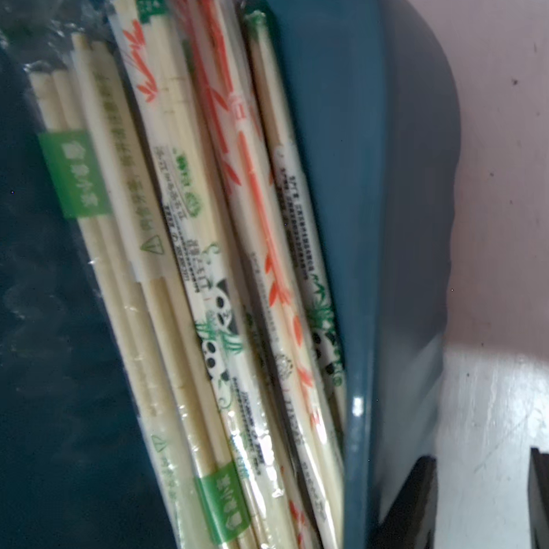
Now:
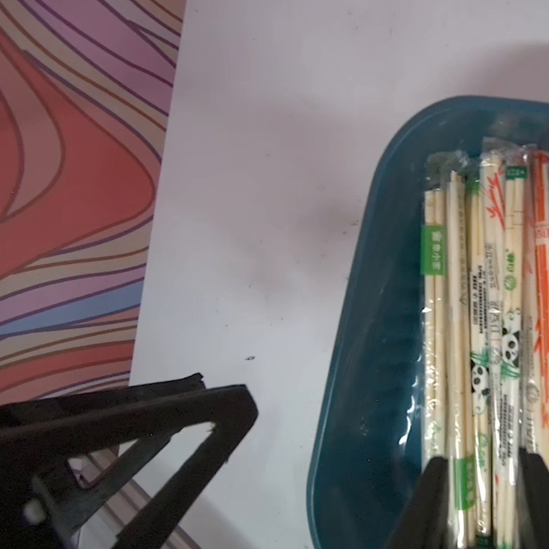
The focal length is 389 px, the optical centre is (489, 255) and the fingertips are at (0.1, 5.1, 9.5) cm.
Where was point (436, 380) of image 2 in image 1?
[146, 375]
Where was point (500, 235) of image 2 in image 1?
[165, 128]
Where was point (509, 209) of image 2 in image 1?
[160, 78]
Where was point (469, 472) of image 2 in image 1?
[226, 490]
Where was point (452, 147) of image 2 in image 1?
out of view
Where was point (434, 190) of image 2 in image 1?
[46, 70]
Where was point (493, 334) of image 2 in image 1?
[205, 291]
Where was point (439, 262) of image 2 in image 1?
[93, 193]
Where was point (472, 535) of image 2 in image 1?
out of view
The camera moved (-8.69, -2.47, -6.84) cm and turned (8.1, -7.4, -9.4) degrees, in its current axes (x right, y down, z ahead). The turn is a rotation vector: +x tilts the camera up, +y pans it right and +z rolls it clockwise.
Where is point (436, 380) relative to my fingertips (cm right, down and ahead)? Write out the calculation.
Match in image 1: (146, 375)
Lens distortion: small
Without the rotation = (146, 375) rotated by (-8.1, 7.4, 9.4) degrees = (197, 371)
Disparity in x = 197 - 436 = -239 px
Pixels from centre = 197 - 489 = -292 px
Depth = (focal length · move right - pixels from centre · move ahead) / disparity = (389 · (-8.69) - (-292) · (-6.84)) / (-239) = (-3380.41 - 1997.28) / (-239) = -5377.69 / (-239) = 22.5 cm
Right of the camera ≈ -3.1 cm
Down from the camera ≈ 6.8 cm
From the fingertips = (right, down, depth) - fingertips = (-3.1, 6.8, 22.5) - (0.1, 5.1, 9.5) = (-3.2, 1.7, 13.0) cm
Between the fingers? no
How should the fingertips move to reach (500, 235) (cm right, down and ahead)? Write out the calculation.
Match in image 1: (165, 128)
Lens distortion: small
Without the rotation = (165, 128) rotated by (-8.1, 7.4, 9.4) degrees = (270, 154)
Disparity in x = 270 - 500 = -230 px
Pixels from centre = 270 - 489 = -219 px
Depth = (focal length · move right - pixels from centre · move ahead) / disparity = (389 · (-8.69) - (-219) · (-6.84)) / (-230) = (-3380.41 - 1497.96) / (-230) = -4878.37 / (-230) = 21.2 cm
Right of the camera = (x - centre x) · depth / focal length = (500 - 489) · 21.2 / 389 = 0.6 cm
Down from the camera = (y - centre y) · depth / focal length = (235 - 255) · 21.2 / 389 = -1.1 cm
From the fingertips = (right, down, depth) - fingertips = (0.6, -1.1, 21.2) - (0.1, 5.1, 9.5) = (0.5, -6.2, 11.7) cm
Between the fingers? no
